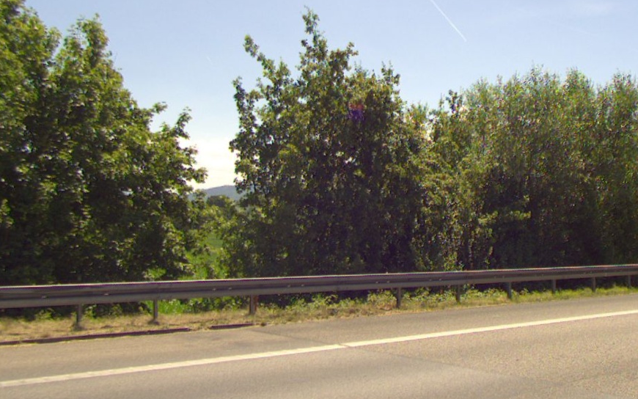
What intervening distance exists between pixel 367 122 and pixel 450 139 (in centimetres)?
531

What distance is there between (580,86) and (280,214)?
14.6m

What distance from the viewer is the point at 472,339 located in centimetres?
1084

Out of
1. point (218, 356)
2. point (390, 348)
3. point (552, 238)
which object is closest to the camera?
point (218, 356)

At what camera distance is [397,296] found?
19493mm

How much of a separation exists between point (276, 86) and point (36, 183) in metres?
8.84

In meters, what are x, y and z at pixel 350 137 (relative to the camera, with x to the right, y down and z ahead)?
(0.92, -1.67, 20.63)

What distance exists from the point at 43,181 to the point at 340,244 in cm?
864

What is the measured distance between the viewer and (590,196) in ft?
83.9

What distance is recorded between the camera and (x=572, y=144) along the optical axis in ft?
81.1

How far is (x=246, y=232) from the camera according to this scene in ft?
68.2

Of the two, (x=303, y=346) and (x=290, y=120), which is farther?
(x=290, y=120)

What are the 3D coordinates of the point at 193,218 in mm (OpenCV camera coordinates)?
(-3311, 510, 19269)

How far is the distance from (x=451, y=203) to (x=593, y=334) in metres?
10.1

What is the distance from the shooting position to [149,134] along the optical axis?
1917 centimetres

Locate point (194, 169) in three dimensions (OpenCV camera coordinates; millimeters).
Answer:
(-3248, -763, 19201)

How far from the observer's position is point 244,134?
20641 millimetres

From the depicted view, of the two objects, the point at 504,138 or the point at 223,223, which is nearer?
the point at 223,223

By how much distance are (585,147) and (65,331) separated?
20.9 m

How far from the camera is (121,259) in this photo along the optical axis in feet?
56.3

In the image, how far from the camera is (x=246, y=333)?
11.8 m

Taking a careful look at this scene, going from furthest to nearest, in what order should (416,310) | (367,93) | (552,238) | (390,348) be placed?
(552,238), (367,93), (416,310), (390,348)

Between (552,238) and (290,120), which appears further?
(552,238)
